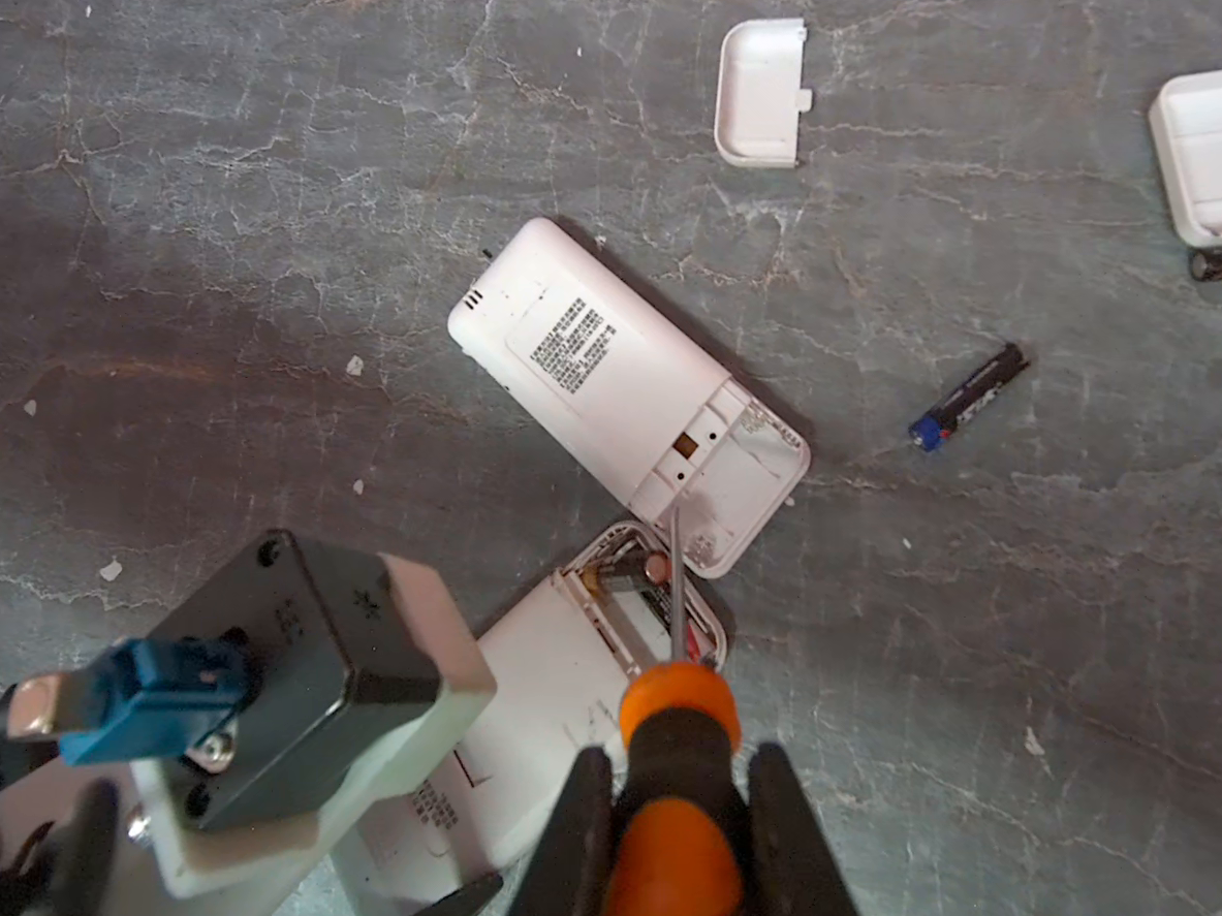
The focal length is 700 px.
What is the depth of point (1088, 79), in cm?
24.8
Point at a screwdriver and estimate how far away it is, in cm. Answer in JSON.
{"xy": [670, 821], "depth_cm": 7.2}
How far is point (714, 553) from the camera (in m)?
0.22
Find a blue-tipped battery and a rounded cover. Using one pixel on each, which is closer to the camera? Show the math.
Blue-tipped battery: at (970, 398), depth ~ 22.1 cm
Rounded cover: at (758, 96), depth ~ 26.5 cm
Depths: 22.1 < 26.5
Closer to the camera: blue-tipped battery
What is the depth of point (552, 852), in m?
0.06
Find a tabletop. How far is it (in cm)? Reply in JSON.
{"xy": [226, 112], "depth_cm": 30.6}
